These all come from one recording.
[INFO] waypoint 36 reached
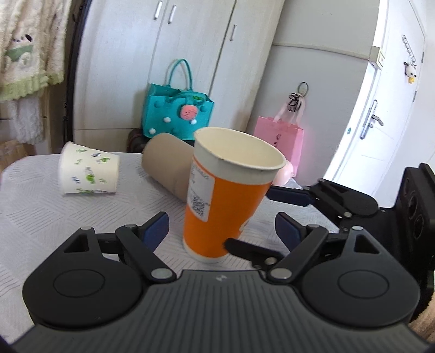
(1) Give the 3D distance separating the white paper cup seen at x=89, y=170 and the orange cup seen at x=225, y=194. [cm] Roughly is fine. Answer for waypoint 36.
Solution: The actual distance between the white paper cup seen at x=89, y=170 and the orange cup seen at x=225, y=194 is close to 18 cm.
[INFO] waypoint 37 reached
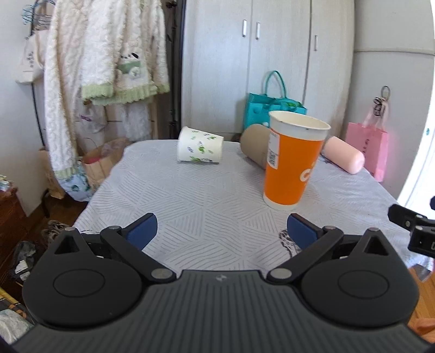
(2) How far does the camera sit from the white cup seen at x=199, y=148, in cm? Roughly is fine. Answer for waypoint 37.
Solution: The estimated depth of the white cup seen at x=199, y=148 from the camera is 38 cm.
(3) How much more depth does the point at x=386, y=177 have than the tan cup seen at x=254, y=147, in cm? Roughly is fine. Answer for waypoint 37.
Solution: From the camera, the point at x=386, y=177 is more distant than the tan cup seen at x=254, y=147 by 38 cm.
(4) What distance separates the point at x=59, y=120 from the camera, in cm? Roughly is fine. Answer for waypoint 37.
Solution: Measured from the camera, the point at x=59, y=120 is 63 cm away.
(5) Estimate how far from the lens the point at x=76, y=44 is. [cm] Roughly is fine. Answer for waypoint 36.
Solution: The range from the camera to the point at x=76, y=44 is 59 cm.
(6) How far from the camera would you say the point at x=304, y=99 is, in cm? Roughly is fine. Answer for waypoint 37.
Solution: Looking through the camera, the point at x=304, y=99 is about 109 cm away.
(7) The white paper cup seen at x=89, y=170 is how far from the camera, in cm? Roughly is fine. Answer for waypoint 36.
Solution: The camera's distance to the white paper cup seen at x=89, y=170 comes out to 22 cm.
